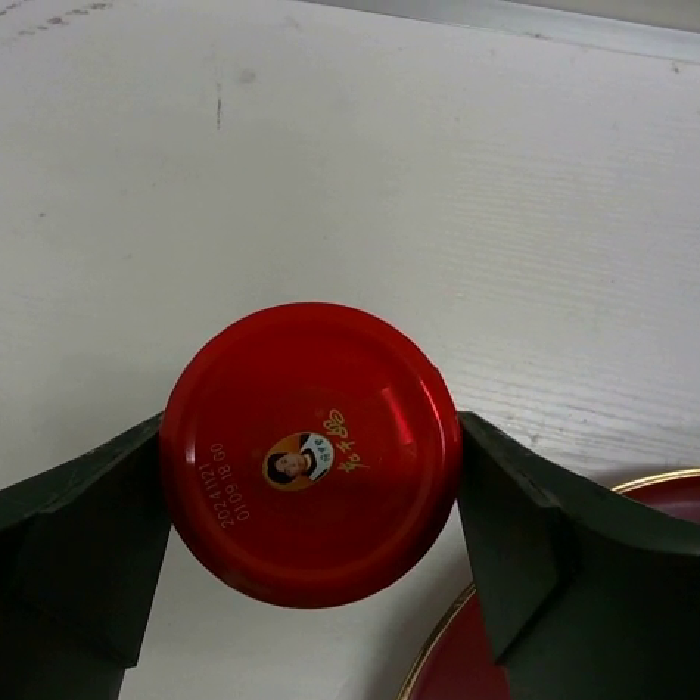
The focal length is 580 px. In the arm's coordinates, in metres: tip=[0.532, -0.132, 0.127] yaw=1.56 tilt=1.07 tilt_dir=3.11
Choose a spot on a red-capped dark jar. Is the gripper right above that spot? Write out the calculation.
Red-capped dark jar: at (308, 450)
Spot straight below the gripper: (315, 425)
Error right in the picture ≈ -0.002 m
Error up in the picture ≈ -0.007 m
Picture right, in the arm's axes = (cos(yaw), sin(yaw)) = (cos(1.56), sin(1.56)) = (0.011, 1.000)
Picture up, in the arm's axes = (-sin(yaw), cos(yaw)) = (-1.000, 0.011)
Move = error right · picture right + error up · picture up = -0.002 · (0.011, 1.000) + (-0.007) · (-1.000, 0.011) = (0.007, -0.002) m
Goal = tip + move = (0.532, -0.132) + (0.007, -0.002) = (0.539, -0.134) m
Length of the move = √(0.007² + (-0.002)²) = 0.007 m
Lined up (within 0.02 m)? 0.007 < 0.02, so yes
